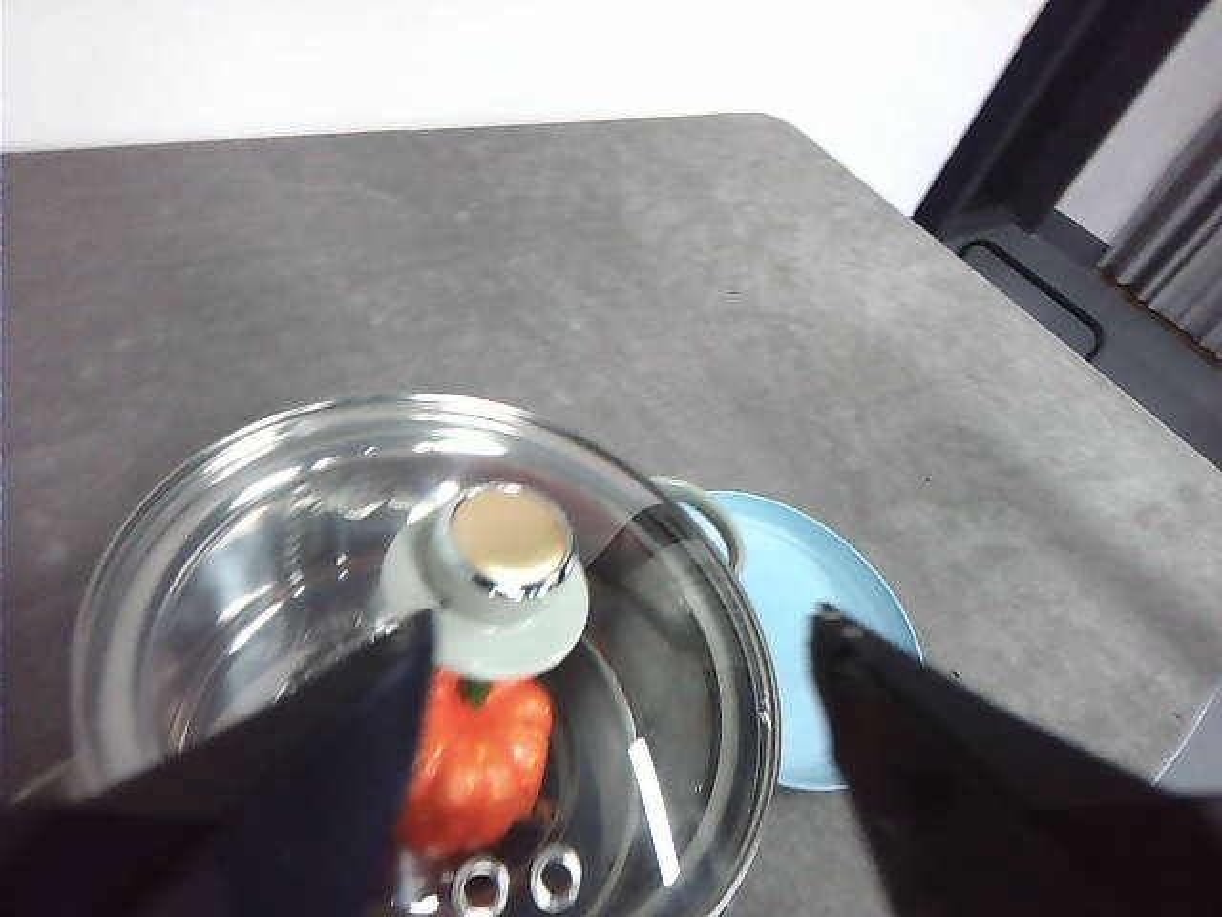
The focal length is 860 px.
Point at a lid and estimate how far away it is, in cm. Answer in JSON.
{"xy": [340, 516], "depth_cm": 37.6}
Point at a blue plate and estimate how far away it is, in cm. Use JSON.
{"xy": [799, 568], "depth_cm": 58.1}
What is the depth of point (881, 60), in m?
1.163
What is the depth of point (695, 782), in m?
0.322
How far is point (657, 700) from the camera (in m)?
0.368
